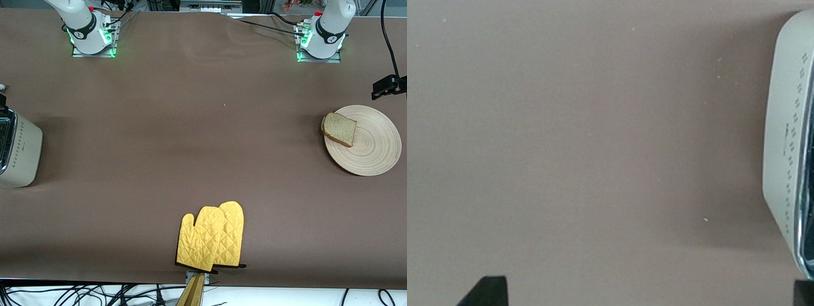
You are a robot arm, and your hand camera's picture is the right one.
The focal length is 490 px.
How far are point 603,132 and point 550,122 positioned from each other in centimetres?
6.4

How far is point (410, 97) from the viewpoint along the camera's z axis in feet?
1.96

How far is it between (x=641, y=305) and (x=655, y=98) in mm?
268

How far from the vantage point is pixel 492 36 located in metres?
0.57

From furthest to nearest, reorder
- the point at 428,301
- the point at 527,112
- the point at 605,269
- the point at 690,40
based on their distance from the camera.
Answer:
the point at 428,301 > the point at 605,269 > the point at 527,112 > the point at 690,40

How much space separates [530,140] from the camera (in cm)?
59.4

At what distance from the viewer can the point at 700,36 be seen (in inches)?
21.09

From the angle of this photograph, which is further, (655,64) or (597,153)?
(597,153)

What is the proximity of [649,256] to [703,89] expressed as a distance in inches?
8.64

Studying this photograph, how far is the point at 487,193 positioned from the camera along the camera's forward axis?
61.9 cm

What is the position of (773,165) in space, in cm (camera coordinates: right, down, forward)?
(17.3, 1.3, 50.0)

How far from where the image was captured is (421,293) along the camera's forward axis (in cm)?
66.7

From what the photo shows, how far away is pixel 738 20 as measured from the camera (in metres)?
0.53

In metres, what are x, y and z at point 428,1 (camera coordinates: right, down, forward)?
(-0.201, -0.170, 0.565)

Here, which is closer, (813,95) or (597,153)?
(813,95)

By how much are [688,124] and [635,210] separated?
0.12 meters

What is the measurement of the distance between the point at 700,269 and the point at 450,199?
318mm

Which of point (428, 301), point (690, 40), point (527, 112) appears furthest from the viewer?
point (428, 301)

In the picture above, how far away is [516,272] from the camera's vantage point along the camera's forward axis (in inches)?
25.33

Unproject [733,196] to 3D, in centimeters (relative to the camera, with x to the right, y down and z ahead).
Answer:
(15.0, 5.3, 58.2)

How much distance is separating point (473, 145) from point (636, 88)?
0.673ft

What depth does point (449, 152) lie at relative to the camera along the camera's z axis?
24.04 inches

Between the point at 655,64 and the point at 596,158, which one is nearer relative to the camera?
the point at 655,64
